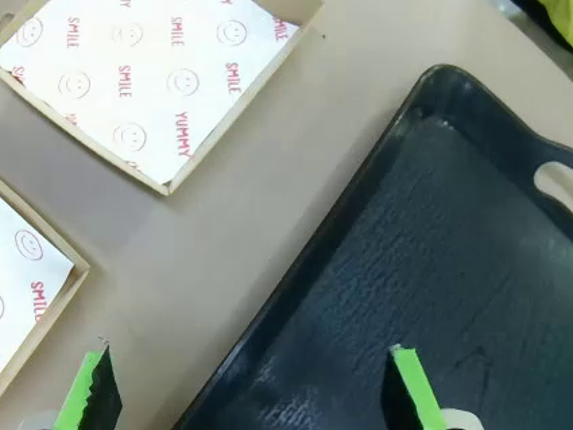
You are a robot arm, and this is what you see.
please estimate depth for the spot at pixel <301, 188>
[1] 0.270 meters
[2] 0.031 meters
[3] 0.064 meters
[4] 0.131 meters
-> [1] 0.270 meters
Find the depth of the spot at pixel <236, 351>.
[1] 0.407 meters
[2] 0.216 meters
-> [2] 0.216 meters
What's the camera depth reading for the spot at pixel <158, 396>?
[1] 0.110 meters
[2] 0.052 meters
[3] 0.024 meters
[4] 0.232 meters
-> [4] 0.232 meters
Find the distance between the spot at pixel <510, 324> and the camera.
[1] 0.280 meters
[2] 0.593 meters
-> [1] 0.280 meters
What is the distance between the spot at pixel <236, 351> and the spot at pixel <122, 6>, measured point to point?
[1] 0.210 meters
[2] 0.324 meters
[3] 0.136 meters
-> [1] 0.210 meters
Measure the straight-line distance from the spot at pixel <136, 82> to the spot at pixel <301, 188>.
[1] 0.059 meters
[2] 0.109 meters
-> [2] 0.109 meters
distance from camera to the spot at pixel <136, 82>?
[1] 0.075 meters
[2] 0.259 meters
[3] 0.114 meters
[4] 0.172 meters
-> [2] 0.259 meters
